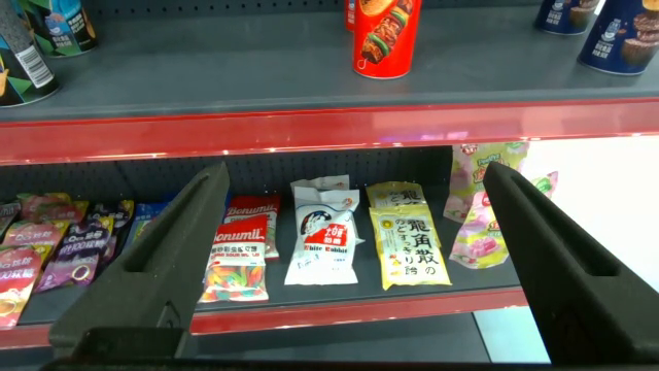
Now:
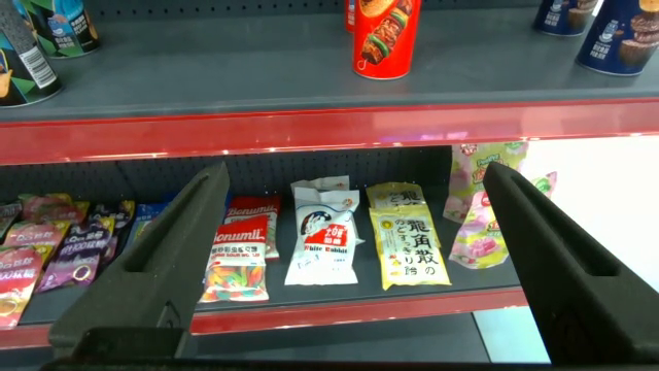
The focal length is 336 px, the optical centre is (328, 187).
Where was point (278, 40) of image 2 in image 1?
[277, 39]
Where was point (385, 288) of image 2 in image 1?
[385, 287]
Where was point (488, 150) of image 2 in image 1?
[489, 150]
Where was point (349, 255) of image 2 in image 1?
[349, 254]
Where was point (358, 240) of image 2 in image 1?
[358, 240]
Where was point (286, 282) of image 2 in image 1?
[286, 282]
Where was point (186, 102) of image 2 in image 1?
[185, 102]
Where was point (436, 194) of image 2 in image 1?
[436, 193]
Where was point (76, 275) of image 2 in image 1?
[75, 275]
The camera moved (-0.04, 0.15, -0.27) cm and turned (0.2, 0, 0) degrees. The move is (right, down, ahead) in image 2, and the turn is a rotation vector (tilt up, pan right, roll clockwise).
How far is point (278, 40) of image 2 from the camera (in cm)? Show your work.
Same point in image 1: (277, 39)
Lens distortion: small
With the camera's turn undone = (277, 39) rotated by (-0.2, 0, 0) degrees = (277, 40)
Disparity in x = 277 - 278 = -1 px, too small to triangulate
Estimated depth ≈ 45.8 cm
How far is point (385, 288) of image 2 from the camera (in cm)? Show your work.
Same point in image 1: (385, 287)
Lens distortion: small
With the camera's turn undone = (385, 287) rotated by (-0.2, 0, 0) degrees = (385, 288)
Disparity in x = 385 - 385 = 0 px, too small to triangulate
Estimated depth ≈ 67.3 cm
